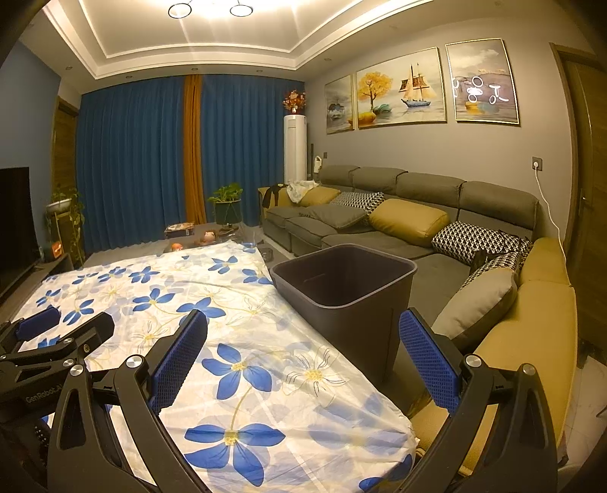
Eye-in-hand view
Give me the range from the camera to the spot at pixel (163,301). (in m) 0.43m
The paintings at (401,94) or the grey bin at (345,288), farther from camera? the paintings
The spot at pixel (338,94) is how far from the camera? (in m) 2.68m
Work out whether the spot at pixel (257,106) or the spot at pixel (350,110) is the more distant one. the spot at pixel (257,106)
